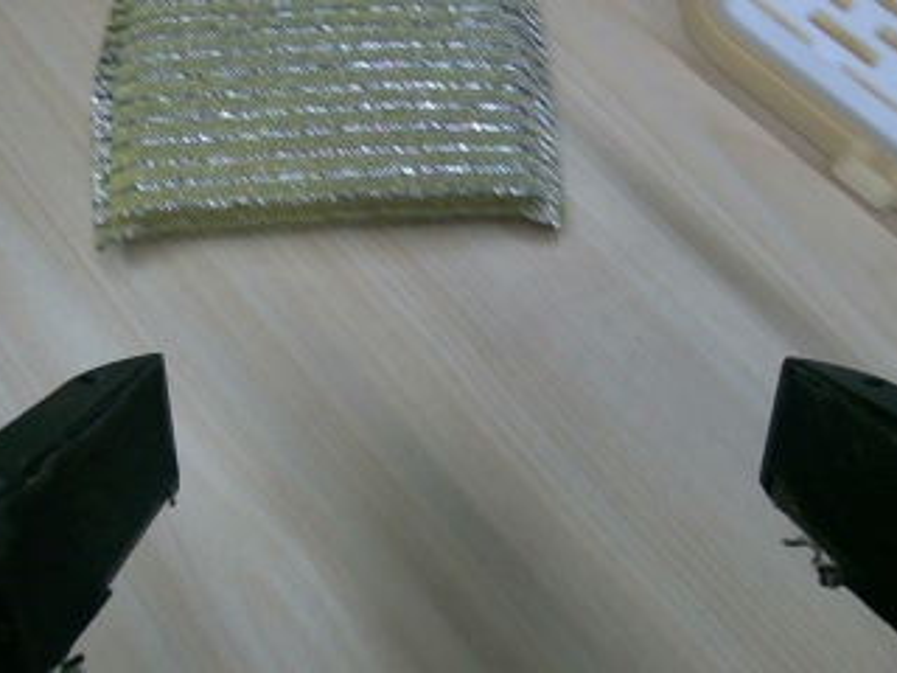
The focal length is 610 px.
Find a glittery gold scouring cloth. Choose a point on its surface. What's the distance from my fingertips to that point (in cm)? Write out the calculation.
Where the fingertips would meet: pixel (462, 371), depth ≈ 11.2 cm
Glittery gold scouring cloth: pixel (298, 113), depth ≈ 18.3 cm
Ahead = object depth - fingertip depth = 18.3 - 11.2 = 7.1 cm
Right of the fingertips ≈ -4.4 cm
Down from the fingertips ≈ -7.3 cm
Distance = √(ahead² + right² + down²) = √(7.1² + (-4.4)² + (-7.3)²) = 11.1 cm
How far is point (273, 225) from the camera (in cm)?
17.4
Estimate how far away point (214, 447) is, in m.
0.16
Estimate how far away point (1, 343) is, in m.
0.17
